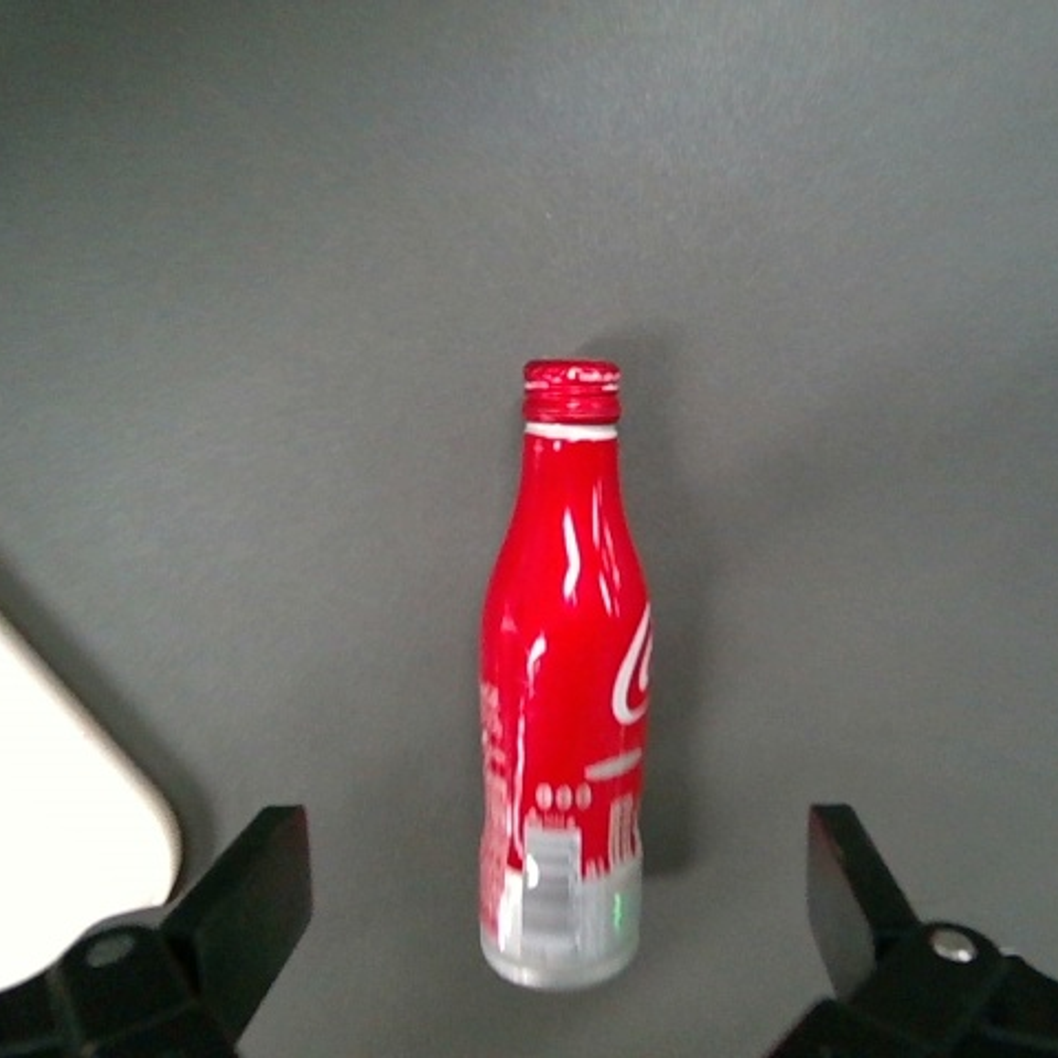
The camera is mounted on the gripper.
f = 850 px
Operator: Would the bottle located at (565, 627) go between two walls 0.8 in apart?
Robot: Nope.
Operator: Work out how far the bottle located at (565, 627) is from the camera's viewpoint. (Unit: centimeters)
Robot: The camera is 21.2 cm from the bottle located at (565, 627).
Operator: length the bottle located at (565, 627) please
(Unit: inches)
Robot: Roughly 6.7 in at its longest.
